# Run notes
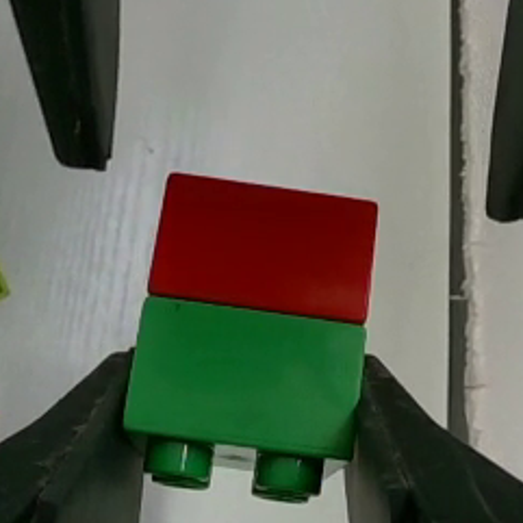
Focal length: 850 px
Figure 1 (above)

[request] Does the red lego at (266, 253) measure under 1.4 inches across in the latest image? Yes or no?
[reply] Yes.
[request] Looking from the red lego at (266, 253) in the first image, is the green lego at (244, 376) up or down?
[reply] Down.
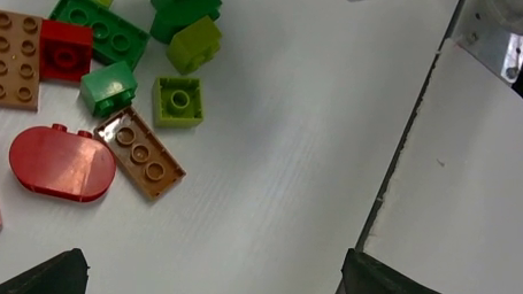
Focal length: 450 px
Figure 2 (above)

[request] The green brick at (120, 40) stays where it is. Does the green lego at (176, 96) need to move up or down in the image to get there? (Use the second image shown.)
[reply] Up.
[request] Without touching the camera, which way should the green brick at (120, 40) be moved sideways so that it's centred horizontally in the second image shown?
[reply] Right.
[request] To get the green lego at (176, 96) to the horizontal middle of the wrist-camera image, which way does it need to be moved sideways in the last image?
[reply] Right.
